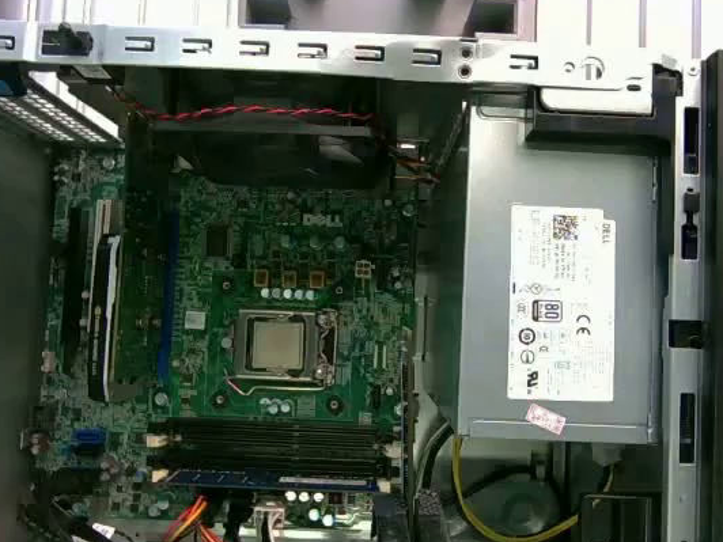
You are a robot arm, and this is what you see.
Please report the distance between the lens and pixel (140, 82). (Unit: meters) Pixel (140, 82) sits about 0.22 metres away.
Please report the distance between the lens and pixel (627, 256). (Unit: meters) Pixel (627, 256) sits about 0.21 metres away.
Please report the distance between the lens and pixel (75, 86). (Unit: meters) Pixel (75, 86) sits about 0.25 metres away.
Please report the distance between the lens and pixel (105, 144). (Unit: meters) Pixel (105, 144) sits about 0.36 metres away.
Please report the distance between the lens and pixel (55, 258). (Unit: meters) Pixel (55, 258) sits about 0.36 metres away.
Please report the distance between the lens and pixel (137, 497). (Unit: meters) Pixel (137, 497) sits about 0.34 metres away.
In this picture, how far from the camera is pixel (564, 285)? (Unit: meters) Somewhere near 0.21 metres.
